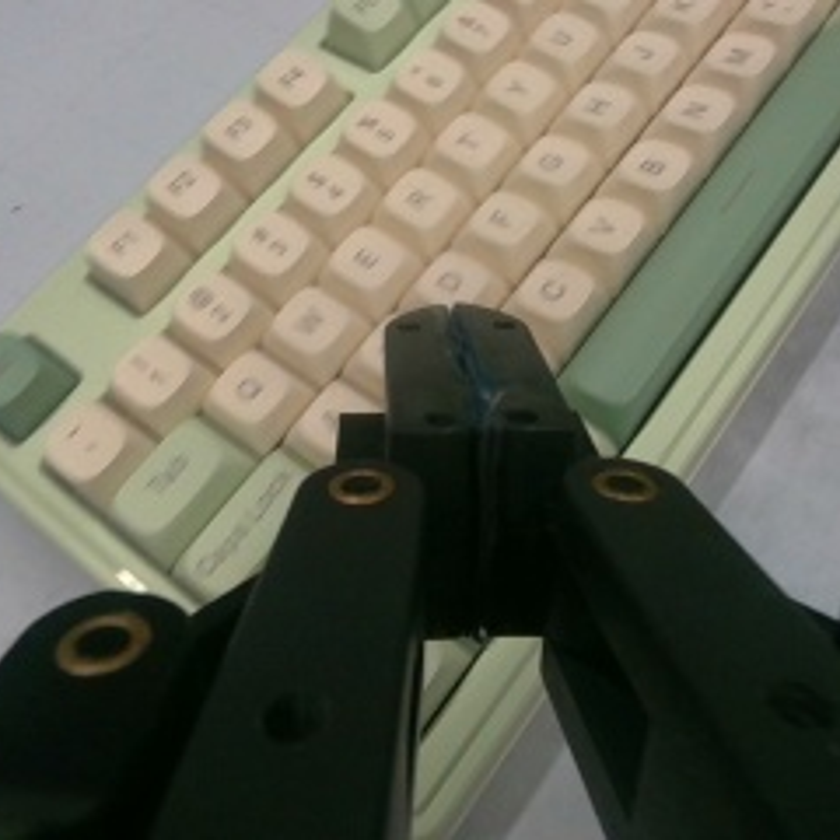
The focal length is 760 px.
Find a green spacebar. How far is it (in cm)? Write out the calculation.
Pixel: (642, 341)
Opposite edges: (698, 197), (764, 243)
Apparent size = √((764 − 698)² + (243 − 197)²) = 80 px
Actual size ≈ 1.6 cm
Depth = focal length × actual size / apparent size = 760 × 1.6 / 80 = 15.2 cm
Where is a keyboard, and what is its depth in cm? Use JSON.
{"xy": [593, 166], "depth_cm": 16.7}
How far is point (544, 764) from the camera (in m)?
0.144
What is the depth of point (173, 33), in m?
0.258
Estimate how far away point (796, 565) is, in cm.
15.1
